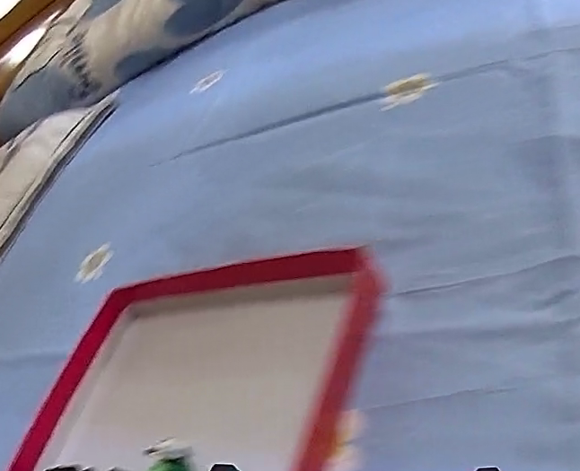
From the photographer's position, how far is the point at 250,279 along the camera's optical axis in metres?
0.334

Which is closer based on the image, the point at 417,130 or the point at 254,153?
the point at 417,130

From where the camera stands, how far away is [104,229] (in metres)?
0.546

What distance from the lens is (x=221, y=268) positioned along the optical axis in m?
0.339

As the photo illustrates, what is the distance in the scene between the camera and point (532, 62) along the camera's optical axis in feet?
1.232

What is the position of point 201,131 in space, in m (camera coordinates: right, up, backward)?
(-0.096, 0.114, -0.590)

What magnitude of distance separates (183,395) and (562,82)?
320 millimetres

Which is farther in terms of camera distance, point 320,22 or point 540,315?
point 320,22

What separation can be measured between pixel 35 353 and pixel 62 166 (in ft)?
1.432

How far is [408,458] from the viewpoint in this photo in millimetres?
209

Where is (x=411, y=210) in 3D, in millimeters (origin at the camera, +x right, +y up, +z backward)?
(72, 16, -324)

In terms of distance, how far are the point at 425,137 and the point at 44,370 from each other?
34.5cm

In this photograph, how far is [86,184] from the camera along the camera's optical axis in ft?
2.247

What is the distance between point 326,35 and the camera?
62.2cm

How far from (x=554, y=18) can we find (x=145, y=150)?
0.462 metres

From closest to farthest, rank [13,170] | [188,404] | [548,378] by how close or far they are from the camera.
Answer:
[548,378] → [188,404] → [13,170]

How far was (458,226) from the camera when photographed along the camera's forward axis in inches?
11.60

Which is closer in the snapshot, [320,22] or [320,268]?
[320,268]

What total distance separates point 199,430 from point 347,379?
0.301 ft

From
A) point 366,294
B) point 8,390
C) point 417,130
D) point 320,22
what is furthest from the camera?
point 320,22

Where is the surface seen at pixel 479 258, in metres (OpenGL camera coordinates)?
(0.096, -0.010, -0.270)

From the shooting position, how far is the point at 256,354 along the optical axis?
0.301 m

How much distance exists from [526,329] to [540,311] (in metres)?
0.011
